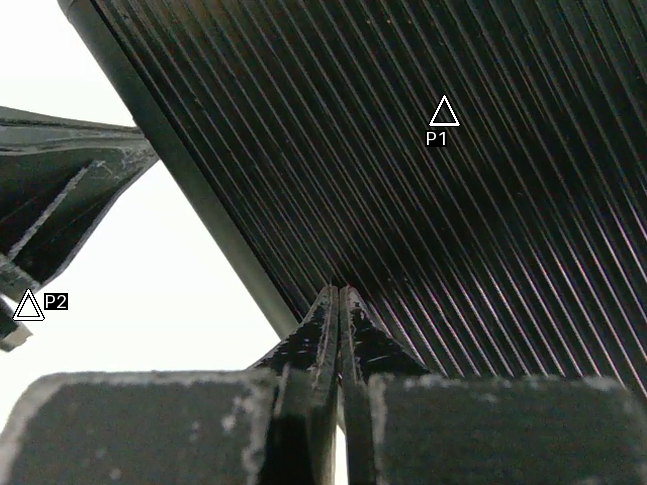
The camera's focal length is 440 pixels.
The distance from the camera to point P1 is 13.5 cm.
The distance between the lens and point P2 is 28.4 cm.
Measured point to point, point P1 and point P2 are 28.4 cm apart.
